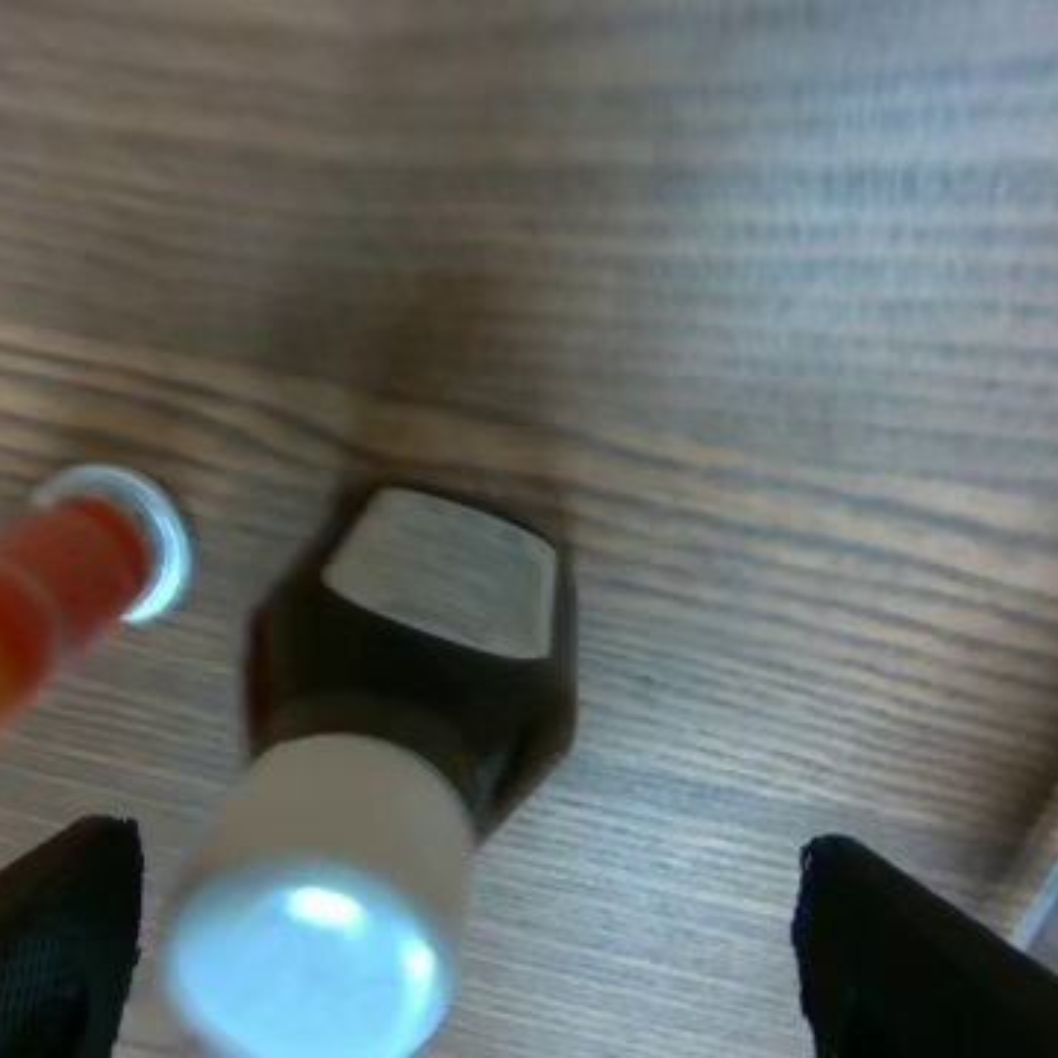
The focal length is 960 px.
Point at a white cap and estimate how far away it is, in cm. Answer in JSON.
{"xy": [315, 930], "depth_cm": 8.7}
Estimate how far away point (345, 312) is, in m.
0.18
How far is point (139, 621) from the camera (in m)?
0.21
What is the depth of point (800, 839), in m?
0.21
